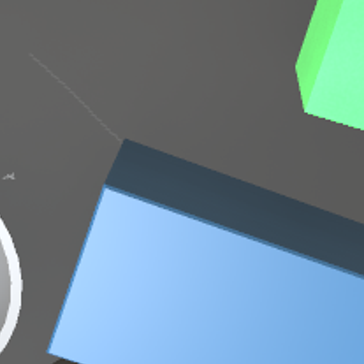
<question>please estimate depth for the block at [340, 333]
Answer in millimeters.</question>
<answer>219</answer>
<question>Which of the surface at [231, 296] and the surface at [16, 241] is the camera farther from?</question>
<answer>surface at [16, 241]</answer>
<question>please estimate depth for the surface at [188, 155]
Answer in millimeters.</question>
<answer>246</answer>
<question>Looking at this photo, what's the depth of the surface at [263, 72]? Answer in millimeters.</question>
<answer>236</answer>
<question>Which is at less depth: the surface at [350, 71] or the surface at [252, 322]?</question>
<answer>surface at [350, 71]</answer>
